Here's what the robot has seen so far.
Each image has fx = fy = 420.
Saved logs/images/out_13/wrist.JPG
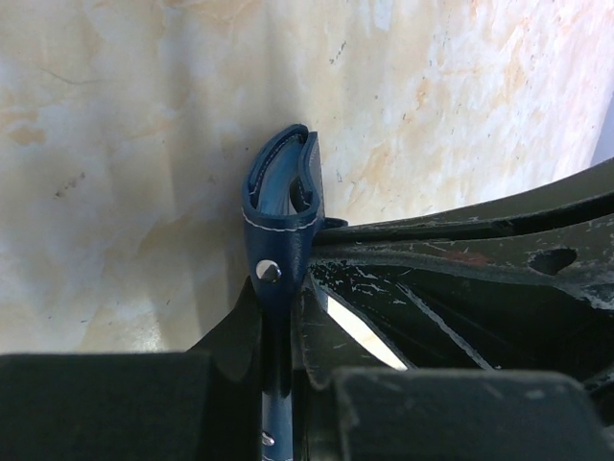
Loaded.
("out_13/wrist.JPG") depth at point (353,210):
8.0 in
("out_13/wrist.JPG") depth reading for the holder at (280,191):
4.9 in
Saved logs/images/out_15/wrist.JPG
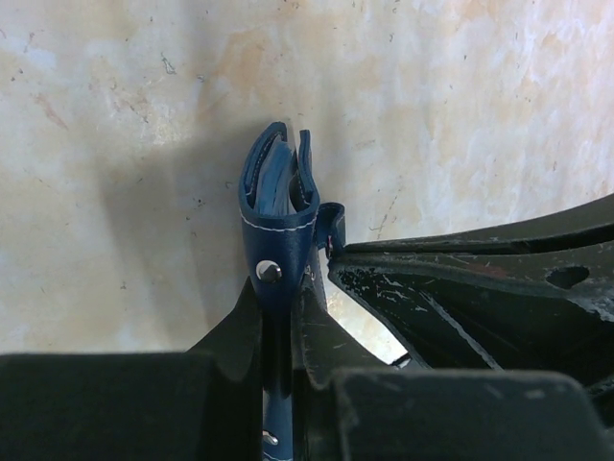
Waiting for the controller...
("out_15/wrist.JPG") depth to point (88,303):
5.3 in
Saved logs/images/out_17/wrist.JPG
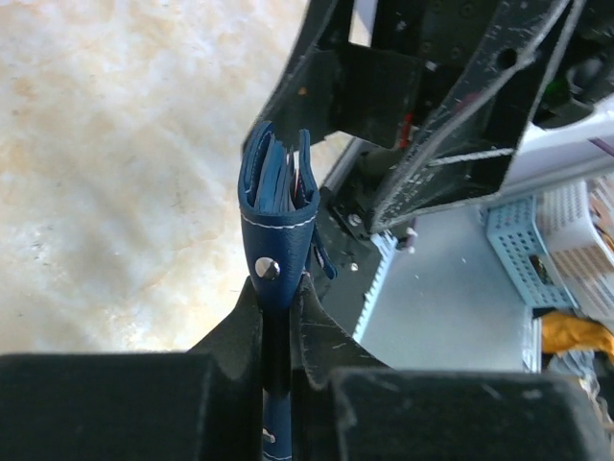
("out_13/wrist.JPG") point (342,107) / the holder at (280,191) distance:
2.7 in
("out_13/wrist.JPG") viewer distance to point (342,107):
6.9 in
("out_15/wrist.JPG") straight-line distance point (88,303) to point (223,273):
2.0 in
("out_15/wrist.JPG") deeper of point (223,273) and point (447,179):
Point (447,179)
